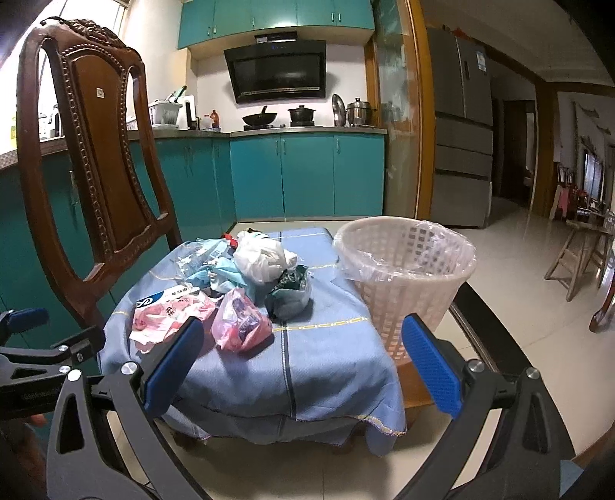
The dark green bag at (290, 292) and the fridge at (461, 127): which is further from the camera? fridge
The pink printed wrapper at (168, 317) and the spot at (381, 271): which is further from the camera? spot at (381, 271)
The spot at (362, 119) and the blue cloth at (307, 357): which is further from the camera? spot at (362, 119)
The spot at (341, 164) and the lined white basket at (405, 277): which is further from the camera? spot at (341, 164)
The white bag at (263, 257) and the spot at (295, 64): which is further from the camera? spot at (295, 64)
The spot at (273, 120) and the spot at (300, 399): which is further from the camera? spot at (273, 120)
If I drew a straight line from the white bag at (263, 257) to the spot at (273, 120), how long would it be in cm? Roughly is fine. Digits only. 198
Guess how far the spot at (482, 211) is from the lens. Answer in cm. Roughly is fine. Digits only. 174
